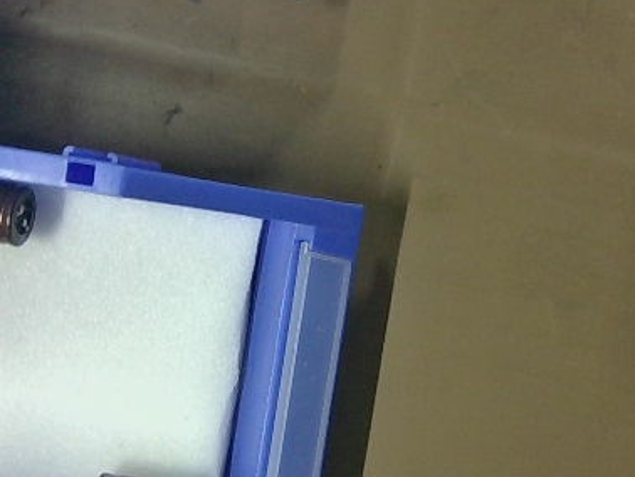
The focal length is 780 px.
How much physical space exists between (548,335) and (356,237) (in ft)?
0.44

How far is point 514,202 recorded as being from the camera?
0.42 metres

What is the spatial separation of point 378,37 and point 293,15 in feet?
0.15

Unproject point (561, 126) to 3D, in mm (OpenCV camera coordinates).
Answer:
(133, -61, 418)

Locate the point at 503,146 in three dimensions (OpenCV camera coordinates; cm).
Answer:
(10.1, -5.0, 42.0)

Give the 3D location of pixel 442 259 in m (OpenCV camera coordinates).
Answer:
(0.069, 0.012, 0.425)

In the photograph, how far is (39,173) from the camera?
11.51 inches

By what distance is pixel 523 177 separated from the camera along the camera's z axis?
42.1 centimetres

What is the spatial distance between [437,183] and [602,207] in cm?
9.2

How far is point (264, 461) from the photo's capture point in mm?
358

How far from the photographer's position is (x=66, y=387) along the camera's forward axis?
0.41 metres

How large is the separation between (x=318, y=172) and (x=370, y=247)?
0.05 metres

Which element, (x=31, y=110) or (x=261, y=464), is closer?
(x=261, y=464)

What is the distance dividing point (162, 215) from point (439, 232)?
0.15 metres

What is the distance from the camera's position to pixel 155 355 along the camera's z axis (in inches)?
16.05

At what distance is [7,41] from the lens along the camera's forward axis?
0.43 meters

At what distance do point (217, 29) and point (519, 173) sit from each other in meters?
0.18

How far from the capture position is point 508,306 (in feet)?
1.40

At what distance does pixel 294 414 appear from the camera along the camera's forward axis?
1.183ft
